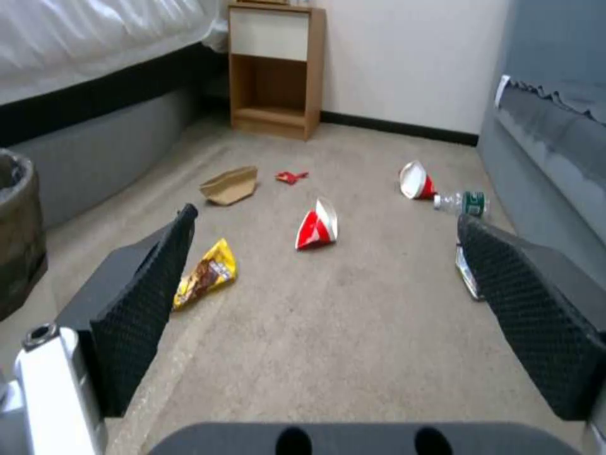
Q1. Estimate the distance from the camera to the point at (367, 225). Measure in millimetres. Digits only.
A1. 893

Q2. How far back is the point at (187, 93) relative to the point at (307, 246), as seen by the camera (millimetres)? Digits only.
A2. 623

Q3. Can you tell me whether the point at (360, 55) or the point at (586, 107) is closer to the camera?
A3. point at (586, 107)

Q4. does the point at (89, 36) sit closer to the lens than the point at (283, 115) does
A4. yes

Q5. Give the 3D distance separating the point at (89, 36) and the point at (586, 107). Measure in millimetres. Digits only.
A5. 1169

